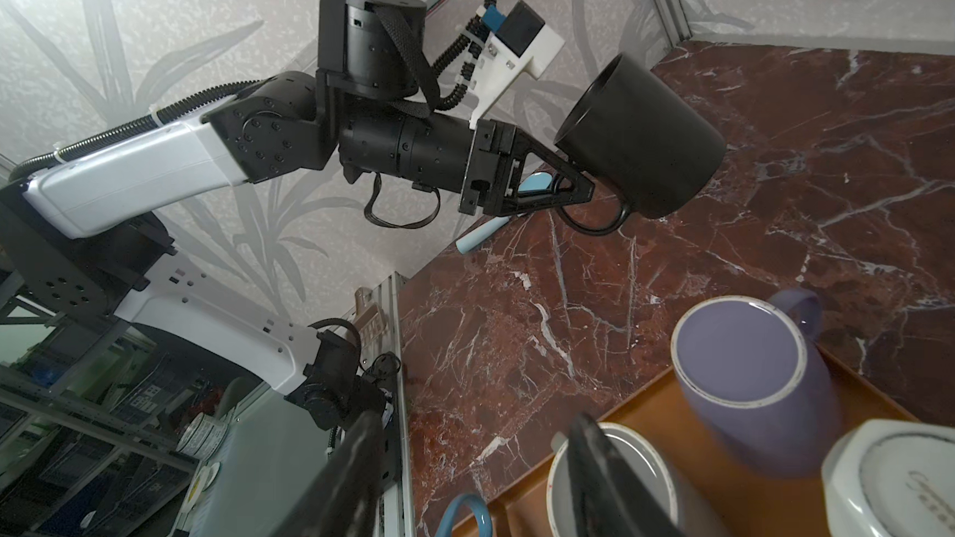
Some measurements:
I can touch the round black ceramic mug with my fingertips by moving 0.120 meters right, 0.018 meters up and 0.188 meters forward.
